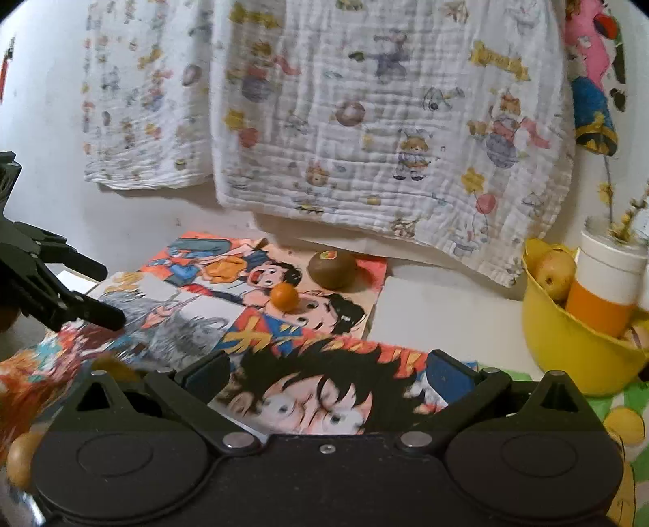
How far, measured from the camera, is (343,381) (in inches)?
10.41

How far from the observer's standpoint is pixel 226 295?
38.3 centimetres

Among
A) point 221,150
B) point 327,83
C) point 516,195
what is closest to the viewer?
point 516,195

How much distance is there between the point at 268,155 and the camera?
362 mm

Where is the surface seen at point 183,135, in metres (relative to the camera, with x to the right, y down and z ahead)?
(-0.228, -0.227, 0.402)

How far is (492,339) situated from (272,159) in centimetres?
34.8

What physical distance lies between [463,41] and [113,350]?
517mm

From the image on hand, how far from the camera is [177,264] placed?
0.45 m

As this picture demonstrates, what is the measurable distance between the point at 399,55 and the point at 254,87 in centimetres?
18.1

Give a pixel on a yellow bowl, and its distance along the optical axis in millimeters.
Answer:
[568,349], 202 millimeters

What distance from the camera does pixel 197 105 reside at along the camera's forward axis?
0.38 metres

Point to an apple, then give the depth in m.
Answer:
[556, 273], 0.255 m

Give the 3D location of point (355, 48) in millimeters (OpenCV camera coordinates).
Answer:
(32, -271, 280)

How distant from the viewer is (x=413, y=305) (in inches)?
14.64

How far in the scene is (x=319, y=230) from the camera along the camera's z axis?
41.9 centimetres

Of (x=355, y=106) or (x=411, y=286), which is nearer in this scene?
(x=355, y=106)

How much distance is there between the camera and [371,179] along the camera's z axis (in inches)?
14.02

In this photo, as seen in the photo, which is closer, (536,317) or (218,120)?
(536,317)

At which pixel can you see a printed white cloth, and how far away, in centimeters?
[365, 142], 33.5 centimeters

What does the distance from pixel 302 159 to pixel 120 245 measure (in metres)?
0.60
